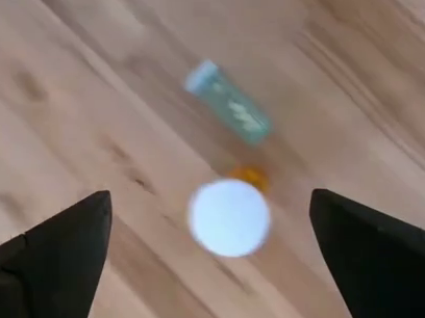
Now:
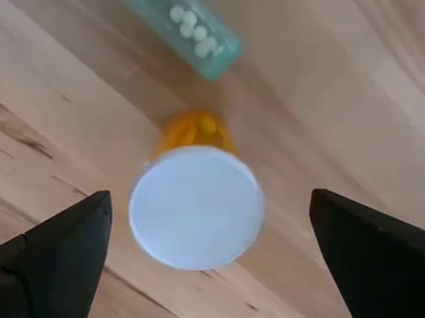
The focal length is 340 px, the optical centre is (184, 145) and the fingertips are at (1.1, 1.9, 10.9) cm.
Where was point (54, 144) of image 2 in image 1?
[155, 185]
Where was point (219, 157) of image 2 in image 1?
[242, 184]
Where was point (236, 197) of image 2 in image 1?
[251, 209]
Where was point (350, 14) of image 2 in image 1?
[349, 107]
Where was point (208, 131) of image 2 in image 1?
[252, 179]
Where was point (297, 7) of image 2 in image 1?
[310, 103]
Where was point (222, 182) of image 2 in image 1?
[243, 200]
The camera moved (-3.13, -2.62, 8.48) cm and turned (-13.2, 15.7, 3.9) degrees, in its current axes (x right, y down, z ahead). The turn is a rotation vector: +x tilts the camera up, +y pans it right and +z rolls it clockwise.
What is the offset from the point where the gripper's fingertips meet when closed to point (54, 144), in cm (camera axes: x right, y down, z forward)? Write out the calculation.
In image 1: (155, 185)
Lens distortion: small
Corrected for the turn = (155, 185) rotated by (13.2, -15.7, -3.9) degrees = (56, 111)
Shift in y = 111 - 144 = -33 px
Pixels from centre = 111 - 145 = -34 px
Depth = (focal length * move down - pixels from centre * move ahead) / shift = (340 * (-2.62) - (-34) * 8.48) / (-33) = (-890.8 - (-288.32)) / (-33) = -602.48 / (-33) = 18.3 cm
Right of the camera = (x - centre x) * depth / focal length = (54 - 184) * 18.3 / 340 = -7.0 cm
Down from the camera = (y - centre y) * depth / focal length = (144 - 145) * 18.3 / 340 = -0.1 cm
Offset = (right, down, depth) - fingertips = (-7.0, -0.1, 18.3) - (1.1, 1.9, 10.9) = (-8.1, -2.0, 7.4) cm
Between the fingers? no
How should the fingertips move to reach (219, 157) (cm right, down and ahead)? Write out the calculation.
In image 1: (242, 184)
Lens distortion: small
Corrected for the turn = (242, 184) rotated by (13.2, -15.7, -3.9) degrees = (148, 104)
Shift in x = 148 - 219 = -71 px
Pixels from centre = 148 - 184 = -36 px
Depth = (focal length * move right - pixels from centre * move ahead) / shift = (340 * (-3.13) - (-36) * 8.48) / (-71) = (-1064.2 - (-305.28)) / (-71) = -758.92 / (-71) = 10.7 cm
Right of the camera = (x - centre x) * depth / focal length = (219 - 184) * 10.7 / 340 = 1.1 cm
Down from the camera = (y - centre y) * depth / focal length = (157 - 145) * 10.7 / 340 = 0.4 cm
Offset = (right, down, depth) - fingertips = (1.1, 0.4, 10.7) - (1.1, 1.9, 10.9) = (0.0, -1.5, -0.2) cm
Between the fingers? maybe
